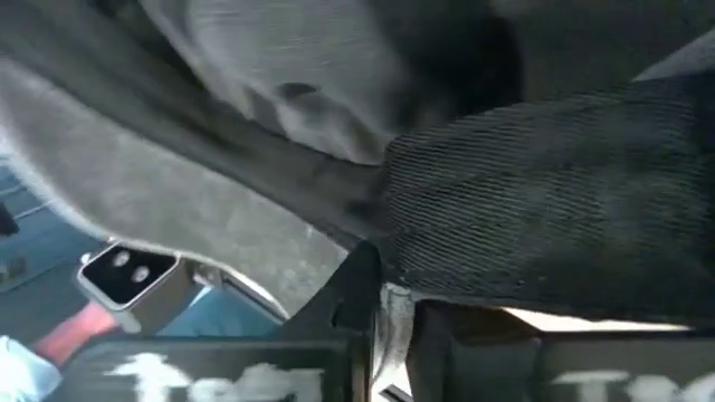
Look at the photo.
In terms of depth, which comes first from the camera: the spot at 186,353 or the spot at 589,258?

The spot at 186,353

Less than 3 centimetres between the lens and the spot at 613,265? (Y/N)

N

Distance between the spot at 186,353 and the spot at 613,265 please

6.8 centimetres

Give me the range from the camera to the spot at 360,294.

7.2 centimetres

